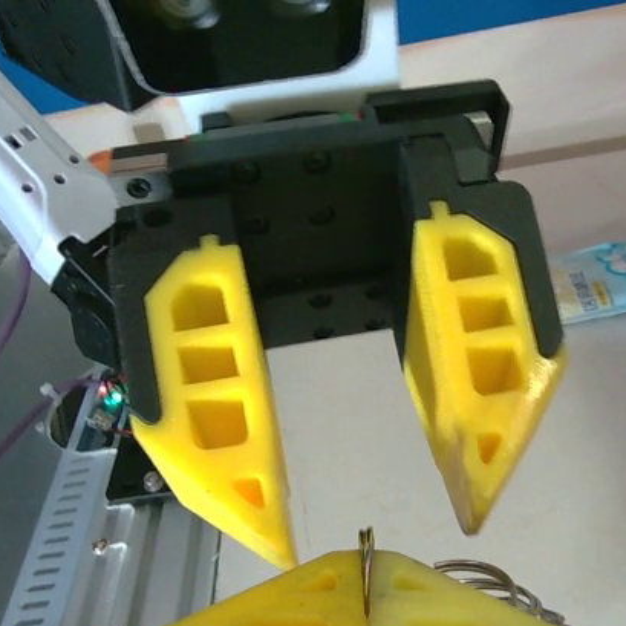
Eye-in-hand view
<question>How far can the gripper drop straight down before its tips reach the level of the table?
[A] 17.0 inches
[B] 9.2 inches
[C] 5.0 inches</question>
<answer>B</answer>
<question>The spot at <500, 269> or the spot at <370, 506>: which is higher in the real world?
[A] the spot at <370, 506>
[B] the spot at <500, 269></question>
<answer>B</answer>
